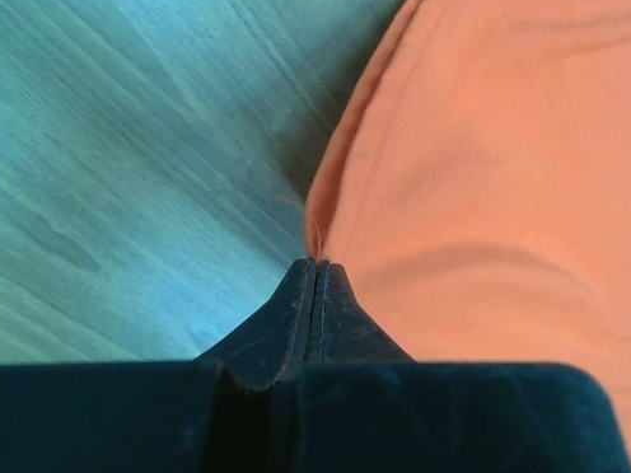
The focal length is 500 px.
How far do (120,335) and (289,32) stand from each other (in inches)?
5.95

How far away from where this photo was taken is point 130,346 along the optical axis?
0.753 ft

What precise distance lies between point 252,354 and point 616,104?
0.979 feet

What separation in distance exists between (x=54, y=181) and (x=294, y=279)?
12.1cm

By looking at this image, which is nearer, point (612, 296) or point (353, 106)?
point (353, 106)

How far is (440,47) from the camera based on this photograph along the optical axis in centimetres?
22.7

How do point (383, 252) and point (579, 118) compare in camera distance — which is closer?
point (383, 252)

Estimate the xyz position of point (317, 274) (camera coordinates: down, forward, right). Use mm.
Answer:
(10, 133, 1)

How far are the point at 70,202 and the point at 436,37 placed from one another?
0.570 feet

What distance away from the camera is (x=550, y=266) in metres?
0.310

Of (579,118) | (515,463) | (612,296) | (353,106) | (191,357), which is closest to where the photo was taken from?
(515,463)

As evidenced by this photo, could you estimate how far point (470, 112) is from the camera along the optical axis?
0.812 feet

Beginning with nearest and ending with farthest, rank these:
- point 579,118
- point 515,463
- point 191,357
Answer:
point 515,463
point 191,357
point 579,118

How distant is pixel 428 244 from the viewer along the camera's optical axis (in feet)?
0.866

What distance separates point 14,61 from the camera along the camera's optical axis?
0.176m

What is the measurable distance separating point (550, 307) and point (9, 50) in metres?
0.323

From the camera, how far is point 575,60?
0.264 metres

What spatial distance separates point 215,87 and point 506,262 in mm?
195

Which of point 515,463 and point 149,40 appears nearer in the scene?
point 515,463

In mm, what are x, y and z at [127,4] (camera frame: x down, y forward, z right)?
(-85, 182, -69)

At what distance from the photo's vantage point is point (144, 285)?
22.2 centimetres

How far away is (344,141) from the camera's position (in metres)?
0.221

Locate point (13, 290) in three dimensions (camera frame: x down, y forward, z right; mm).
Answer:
(21, 203, -120)
